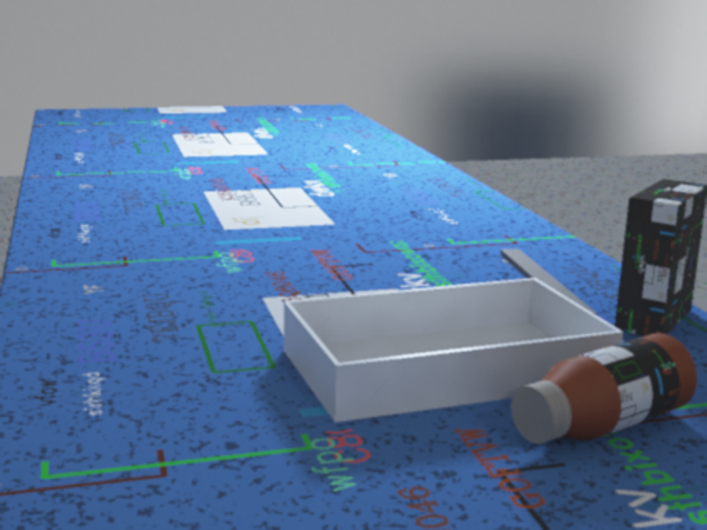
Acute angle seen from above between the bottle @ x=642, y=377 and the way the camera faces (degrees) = 55°
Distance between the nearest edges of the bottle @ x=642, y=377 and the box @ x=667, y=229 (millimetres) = 94 millimeters
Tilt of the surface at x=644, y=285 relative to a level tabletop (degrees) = 90°
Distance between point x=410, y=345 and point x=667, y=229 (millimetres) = 184 millimeters
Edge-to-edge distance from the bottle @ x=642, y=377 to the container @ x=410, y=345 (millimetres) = 13 millimeters
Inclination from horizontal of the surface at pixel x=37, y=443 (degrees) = 0°
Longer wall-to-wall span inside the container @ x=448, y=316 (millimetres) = 175 millimeters
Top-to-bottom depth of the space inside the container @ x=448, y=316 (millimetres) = 31 millimeters
